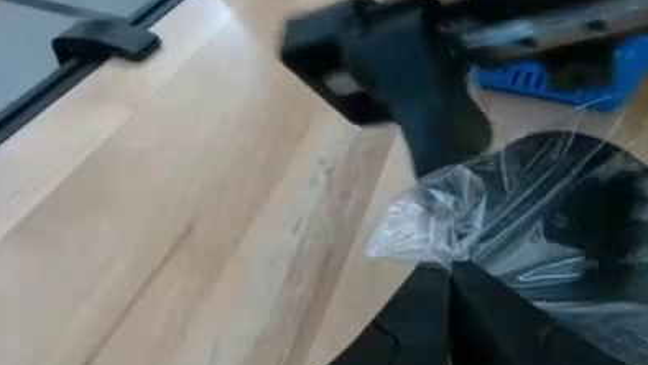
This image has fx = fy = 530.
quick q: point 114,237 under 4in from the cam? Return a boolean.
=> false
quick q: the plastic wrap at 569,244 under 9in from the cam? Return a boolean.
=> true
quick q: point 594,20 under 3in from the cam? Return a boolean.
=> false
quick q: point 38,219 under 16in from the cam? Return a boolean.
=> true
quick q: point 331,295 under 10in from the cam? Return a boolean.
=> true
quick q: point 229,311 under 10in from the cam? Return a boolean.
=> true
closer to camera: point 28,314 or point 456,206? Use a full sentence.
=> Out of point 28,314 and point 456,206, closest to the camera is point 456,206.
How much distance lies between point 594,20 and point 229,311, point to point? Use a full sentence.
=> Going straight from point 594,20 to point 229,311 covers 6in.
